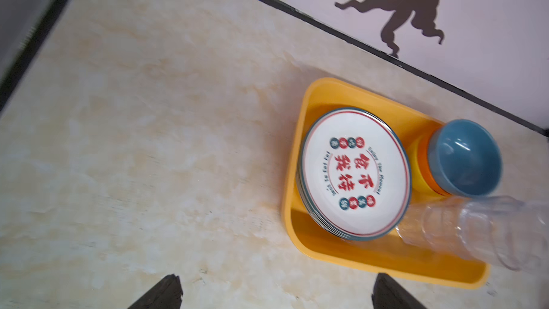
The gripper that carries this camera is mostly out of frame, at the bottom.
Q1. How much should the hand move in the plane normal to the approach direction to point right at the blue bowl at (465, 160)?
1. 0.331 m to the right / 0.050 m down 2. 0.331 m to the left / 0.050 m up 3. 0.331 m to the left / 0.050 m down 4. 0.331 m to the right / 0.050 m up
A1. 1.

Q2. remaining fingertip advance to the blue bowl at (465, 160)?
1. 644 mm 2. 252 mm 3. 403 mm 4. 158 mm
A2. 2.

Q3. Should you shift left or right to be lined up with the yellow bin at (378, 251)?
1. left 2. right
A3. 2.

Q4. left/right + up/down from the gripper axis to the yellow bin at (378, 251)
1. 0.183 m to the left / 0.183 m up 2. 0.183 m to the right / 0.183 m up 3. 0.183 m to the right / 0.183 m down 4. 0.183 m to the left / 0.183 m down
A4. 3.

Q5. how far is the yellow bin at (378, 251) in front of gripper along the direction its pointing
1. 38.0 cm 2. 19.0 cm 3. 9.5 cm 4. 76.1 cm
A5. 2.

